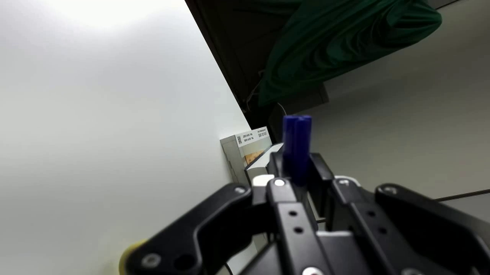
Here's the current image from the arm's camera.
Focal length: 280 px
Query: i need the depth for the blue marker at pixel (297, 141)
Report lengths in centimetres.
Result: That's 15.0 centimetres.
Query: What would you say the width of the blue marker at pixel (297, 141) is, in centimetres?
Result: About 1.4 centimetres.
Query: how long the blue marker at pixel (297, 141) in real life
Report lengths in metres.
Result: around 0.038 metres
